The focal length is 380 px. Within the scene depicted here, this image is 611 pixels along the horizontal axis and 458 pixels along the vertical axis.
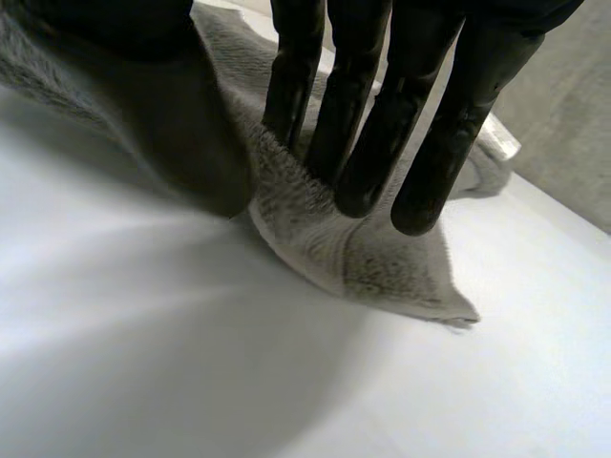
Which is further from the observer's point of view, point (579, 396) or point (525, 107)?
point (525, 107)

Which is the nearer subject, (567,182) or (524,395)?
(524,395)

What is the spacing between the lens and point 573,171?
0.514m

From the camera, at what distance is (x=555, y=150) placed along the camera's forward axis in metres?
0.526

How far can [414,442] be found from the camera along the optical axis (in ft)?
0.371

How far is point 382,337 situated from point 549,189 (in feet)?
1.704

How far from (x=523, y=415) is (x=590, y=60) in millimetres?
535

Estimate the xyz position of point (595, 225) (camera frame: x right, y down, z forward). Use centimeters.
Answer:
(39.8, 0.0, 50.6)

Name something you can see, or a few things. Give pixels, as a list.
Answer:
- towel (372, 259)

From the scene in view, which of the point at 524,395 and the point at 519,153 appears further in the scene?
the point at 519,153

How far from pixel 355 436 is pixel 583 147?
1.854 feet

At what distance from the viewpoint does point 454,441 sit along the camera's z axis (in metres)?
0.120

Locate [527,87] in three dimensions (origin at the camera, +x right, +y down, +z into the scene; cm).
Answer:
(32.5, -20.0, 53.7)

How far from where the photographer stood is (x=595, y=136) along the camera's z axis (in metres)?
0.493

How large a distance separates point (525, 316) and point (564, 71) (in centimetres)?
46.6

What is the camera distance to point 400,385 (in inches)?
5.04

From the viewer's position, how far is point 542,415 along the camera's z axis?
0.483 ft

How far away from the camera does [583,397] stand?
0.167 m
